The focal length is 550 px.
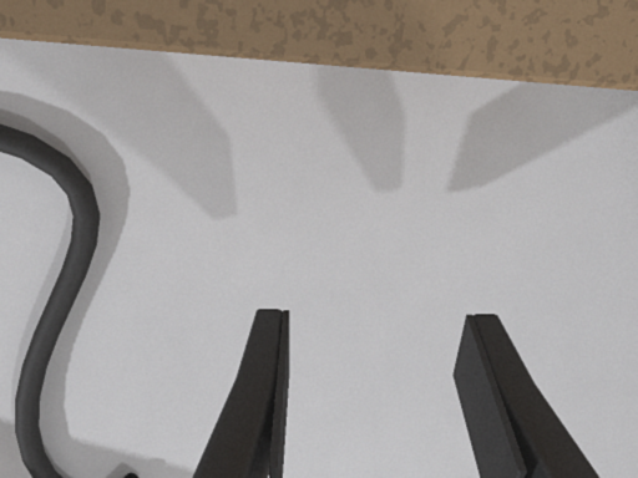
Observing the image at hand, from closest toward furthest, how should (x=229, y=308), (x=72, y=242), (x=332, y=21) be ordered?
1. (x=332, y=21)
2. (x=72, y=242)
3. (x=229, y=308)

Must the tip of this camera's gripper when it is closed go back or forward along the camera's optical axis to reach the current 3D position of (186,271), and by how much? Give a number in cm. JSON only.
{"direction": "forward", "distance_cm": 2.7}

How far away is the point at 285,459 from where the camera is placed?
0.192 metres

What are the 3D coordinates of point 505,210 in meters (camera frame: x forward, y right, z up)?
(0.164, 0.055, 0.008)

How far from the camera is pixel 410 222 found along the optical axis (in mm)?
160

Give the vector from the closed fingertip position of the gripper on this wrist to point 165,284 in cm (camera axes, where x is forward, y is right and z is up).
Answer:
(2.8, -5.6, 1.1)

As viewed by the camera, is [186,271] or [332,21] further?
[186,271]

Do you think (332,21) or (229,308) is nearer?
(332,21)

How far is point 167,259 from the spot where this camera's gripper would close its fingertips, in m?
0.063

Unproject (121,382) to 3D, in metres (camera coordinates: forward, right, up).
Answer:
(0.168, -0.060, -0.044)

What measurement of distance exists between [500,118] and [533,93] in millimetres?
11

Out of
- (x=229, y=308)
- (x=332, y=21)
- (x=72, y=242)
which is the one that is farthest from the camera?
(x=229, y=308)

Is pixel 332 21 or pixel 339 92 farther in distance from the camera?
pixel 339 92

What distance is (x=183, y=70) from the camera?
13.2 cm

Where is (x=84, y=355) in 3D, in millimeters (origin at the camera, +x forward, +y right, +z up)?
(161, -69, -34)

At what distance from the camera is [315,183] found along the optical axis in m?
0.150

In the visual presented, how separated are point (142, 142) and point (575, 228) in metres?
0.129

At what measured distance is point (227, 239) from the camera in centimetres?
15.3

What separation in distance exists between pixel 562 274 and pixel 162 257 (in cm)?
12.4

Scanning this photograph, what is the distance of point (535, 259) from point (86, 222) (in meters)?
0.131

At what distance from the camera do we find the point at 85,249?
14.1cm

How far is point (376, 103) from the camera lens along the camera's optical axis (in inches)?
5.65

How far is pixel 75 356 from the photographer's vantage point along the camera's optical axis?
161mm

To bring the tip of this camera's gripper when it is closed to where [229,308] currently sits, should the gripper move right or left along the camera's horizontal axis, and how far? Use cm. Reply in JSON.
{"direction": "left", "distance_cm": 3.9}

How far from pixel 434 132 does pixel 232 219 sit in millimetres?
60

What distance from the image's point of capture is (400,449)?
0.200m
